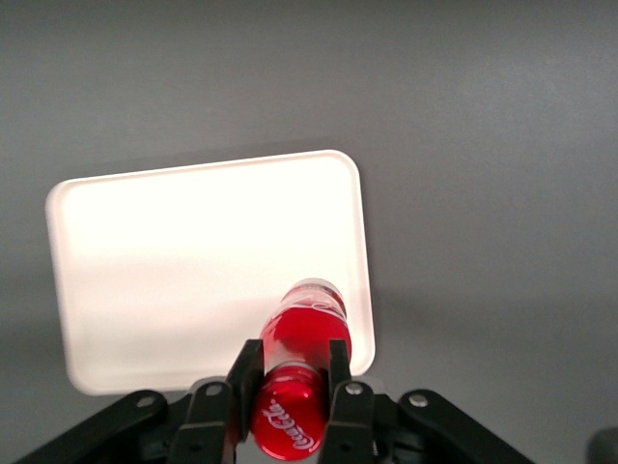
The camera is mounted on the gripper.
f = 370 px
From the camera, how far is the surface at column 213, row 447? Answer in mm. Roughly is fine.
87 millimeters
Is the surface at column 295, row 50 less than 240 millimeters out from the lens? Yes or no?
no
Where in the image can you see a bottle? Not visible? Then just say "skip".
column 298, row 358
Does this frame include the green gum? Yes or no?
no
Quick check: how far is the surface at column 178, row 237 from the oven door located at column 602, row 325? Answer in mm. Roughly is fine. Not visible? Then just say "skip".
skip
